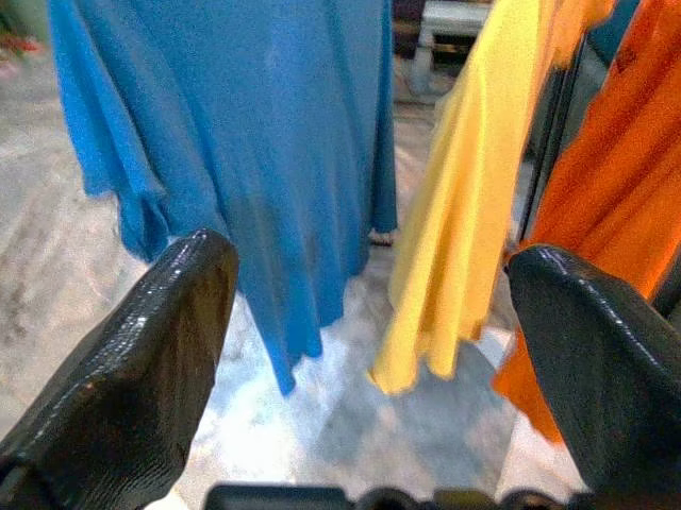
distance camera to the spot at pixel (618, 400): 67 millimetres
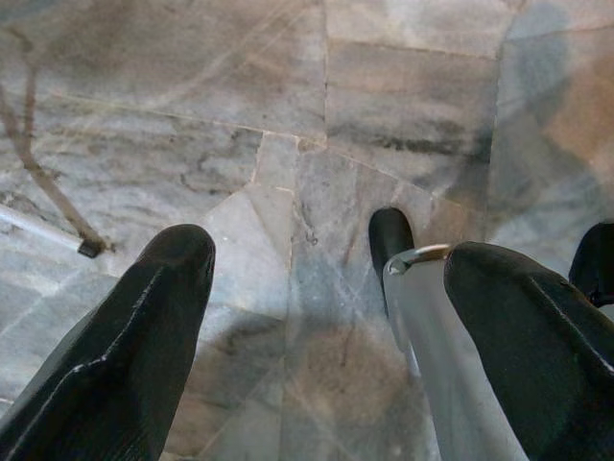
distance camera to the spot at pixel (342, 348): 675 millimetres
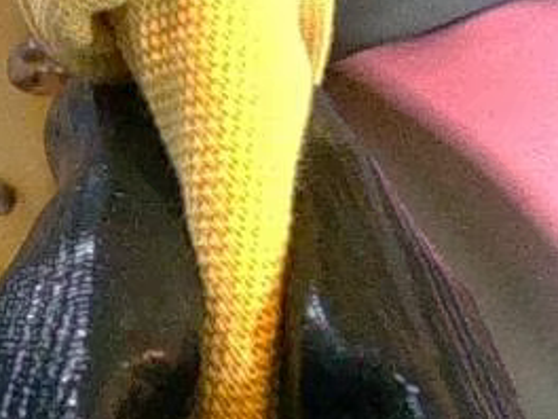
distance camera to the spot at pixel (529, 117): 451 millimetres
